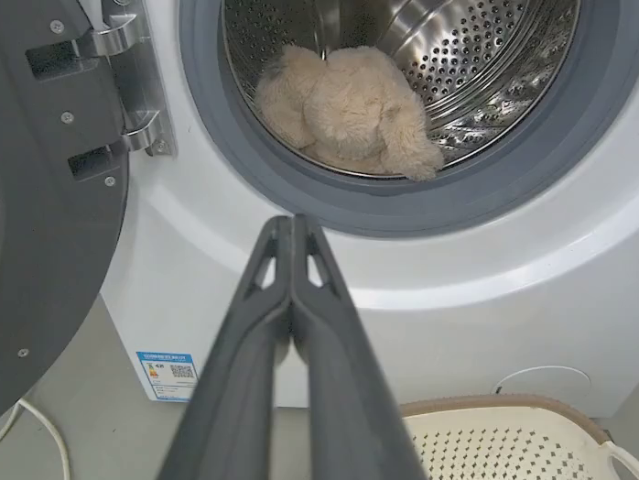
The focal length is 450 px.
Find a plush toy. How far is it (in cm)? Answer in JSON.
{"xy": [341, 105], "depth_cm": 45.0}
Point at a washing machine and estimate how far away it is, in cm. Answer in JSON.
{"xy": [6, 158], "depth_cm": 28.2}
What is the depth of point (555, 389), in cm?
52.1
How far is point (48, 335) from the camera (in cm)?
35.6
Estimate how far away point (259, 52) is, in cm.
45.1
